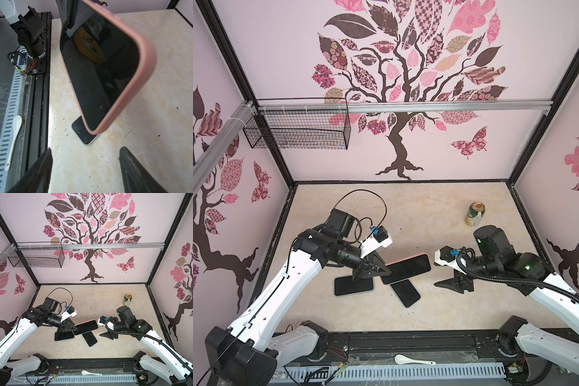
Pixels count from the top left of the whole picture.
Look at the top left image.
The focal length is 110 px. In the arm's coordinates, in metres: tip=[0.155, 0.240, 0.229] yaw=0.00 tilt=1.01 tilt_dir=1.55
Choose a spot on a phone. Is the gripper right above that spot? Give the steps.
Phone: at (99, 66)
Going straight down, the gripper lands at: (84, 160)
Error right in the picture ≈ 0.007 m
Error up in the picture ≈ 0.048 m
Picture right, in the arm's axes = (cos(yaw), sin(yaw)) = (cos(0.00), sin(0.00)) = (1.000, 0.000)
Picture up, in the arm's axes = (-sin(yaw), cos(yaw)) = (0.000, 1.000)
Move = error right × picture right + error up × picture up = 0.007 × (1.000, 0.000) + 0.048 × (0.000, 1.000) = (0.007, 0.048) m
Goal = tip + move = (0.155, 0.240) + (0.007, 0.048) = (0.162, 0.288) m
Distance to move = √(0.007² + 0.048²) = 0.049 m
Lined up (within 0.02 m)? 0.049 ≥ 0.02, so no
